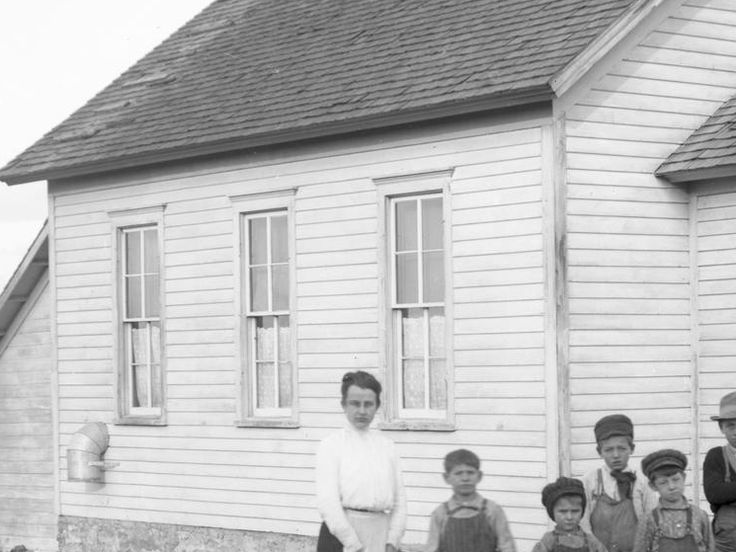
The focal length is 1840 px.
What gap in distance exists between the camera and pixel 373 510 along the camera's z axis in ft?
34.8

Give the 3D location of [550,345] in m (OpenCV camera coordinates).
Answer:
(1.19, 0.45, 11.92)

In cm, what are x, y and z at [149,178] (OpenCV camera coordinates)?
(-168, -76, 1433)

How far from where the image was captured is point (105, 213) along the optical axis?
14.7 metres

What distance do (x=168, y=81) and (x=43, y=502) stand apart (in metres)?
3.64

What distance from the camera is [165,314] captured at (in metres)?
14.2

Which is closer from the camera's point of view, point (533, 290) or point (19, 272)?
point (533, 290)

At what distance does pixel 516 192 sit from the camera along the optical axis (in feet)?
39.8

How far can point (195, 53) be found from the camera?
15.4 metres

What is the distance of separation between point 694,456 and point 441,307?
6.56 ft

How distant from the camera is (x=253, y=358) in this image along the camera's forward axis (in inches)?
539

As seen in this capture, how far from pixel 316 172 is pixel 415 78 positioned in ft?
3.35

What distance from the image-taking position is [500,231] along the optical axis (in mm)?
12201

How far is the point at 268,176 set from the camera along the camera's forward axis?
13566mm

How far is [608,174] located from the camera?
12.3 m

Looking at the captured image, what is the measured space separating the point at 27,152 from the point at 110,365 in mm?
1803

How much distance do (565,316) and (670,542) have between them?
2.01 meters

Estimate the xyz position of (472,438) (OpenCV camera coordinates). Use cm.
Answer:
(71, 110, 1244)

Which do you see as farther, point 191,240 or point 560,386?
point 191,240

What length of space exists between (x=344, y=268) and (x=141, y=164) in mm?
2176
